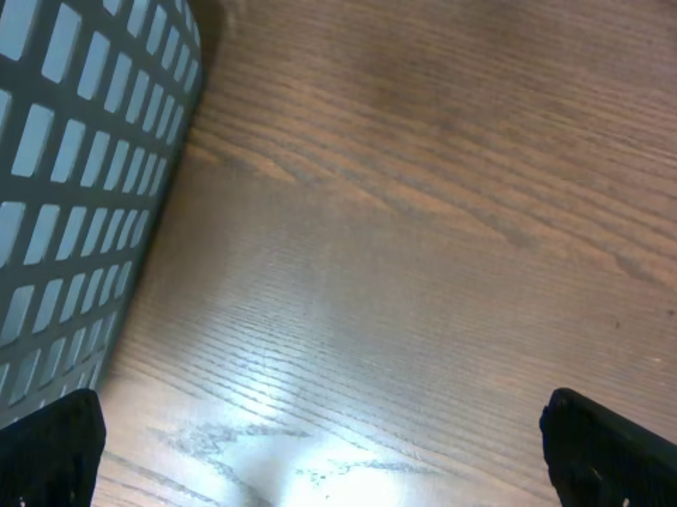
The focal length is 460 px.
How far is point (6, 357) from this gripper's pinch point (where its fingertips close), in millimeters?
168

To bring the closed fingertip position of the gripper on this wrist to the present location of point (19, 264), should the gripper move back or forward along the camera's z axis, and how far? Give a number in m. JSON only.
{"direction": "forward", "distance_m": 0.083}

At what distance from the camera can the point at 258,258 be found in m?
0.351

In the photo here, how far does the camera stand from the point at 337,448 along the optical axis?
1.162 feet

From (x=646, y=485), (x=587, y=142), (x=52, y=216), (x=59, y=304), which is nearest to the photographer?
(x=646, y=485)

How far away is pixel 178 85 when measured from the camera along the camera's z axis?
279mm

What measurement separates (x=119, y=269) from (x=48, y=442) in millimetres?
233

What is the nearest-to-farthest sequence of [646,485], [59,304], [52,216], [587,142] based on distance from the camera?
[646,485]
[52,216]
[59,304]
[587,142]

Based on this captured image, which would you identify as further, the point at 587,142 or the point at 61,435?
the point at 587,142

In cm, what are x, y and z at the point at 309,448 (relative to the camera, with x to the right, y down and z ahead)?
(-2.3, 15.2, 35.5)

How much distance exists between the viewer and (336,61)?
1.130 ft

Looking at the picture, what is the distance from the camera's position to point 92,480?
93mm

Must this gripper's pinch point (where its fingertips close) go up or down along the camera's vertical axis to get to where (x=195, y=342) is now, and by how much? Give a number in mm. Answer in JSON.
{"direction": "down", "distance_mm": 36}

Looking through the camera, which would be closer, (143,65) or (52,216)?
(52,216)

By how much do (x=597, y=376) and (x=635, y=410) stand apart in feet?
0.122

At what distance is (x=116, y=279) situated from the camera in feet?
0.958

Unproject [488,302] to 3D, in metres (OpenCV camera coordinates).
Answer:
(0.111, 0.036, 0.346)

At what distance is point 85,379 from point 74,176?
0.167m

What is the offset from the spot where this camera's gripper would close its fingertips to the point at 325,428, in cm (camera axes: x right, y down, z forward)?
(-0.5, 10.2, 25.9)

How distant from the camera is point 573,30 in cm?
33.8

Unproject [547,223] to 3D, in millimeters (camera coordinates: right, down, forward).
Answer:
(153, -22, 343)

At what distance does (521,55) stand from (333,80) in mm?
138

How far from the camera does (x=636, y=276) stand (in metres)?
0.342

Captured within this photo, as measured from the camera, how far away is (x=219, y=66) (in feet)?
1.139

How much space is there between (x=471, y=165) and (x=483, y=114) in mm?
38

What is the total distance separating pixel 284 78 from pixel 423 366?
0.799ft

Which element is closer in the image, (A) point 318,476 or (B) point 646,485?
(B) point 646,485
